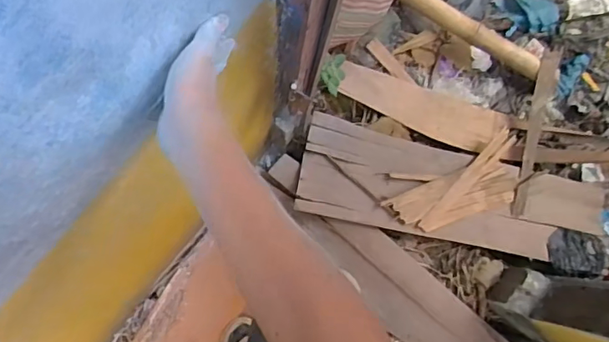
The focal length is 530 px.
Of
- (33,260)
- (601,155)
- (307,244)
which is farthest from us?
(601,155)

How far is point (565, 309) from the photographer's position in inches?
40.18

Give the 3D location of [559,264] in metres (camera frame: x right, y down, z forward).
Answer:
(0.626, 0.230, 1.326)

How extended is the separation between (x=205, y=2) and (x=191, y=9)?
0.023m

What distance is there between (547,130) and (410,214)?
54.9cm

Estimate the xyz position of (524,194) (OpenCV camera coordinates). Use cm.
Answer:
(56.6, 6.1, 138.5)

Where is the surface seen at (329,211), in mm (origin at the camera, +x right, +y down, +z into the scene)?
(60, 98, 1288)

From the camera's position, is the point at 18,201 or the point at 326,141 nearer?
the point at 18,201

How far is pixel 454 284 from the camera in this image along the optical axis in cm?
130.9

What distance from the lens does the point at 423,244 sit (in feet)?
4.389

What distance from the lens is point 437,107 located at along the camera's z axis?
1.493m

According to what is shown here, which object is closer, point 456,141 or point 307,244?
point 307,244

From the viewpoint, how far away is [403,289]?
4.123ft

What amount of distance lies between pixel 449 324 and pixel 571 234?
41.0 cm

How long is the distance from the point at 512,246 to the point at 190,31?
1108mm

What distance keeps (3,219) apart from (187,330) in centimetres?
95.7

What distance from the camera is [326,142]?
4.360 ft

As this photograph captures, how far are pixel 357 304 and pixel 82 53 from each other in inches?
9.84

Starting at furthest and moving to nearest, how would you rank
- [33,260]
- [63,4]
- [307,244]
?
[33,260] > [307,244] > [63,4]

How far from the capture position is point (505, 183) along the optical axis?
1.387m

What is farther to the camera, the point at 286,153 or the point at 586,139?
the point at 586,139

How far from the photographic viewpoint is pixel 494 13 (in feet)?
5.258

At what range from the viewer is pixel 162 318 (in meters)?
1.284
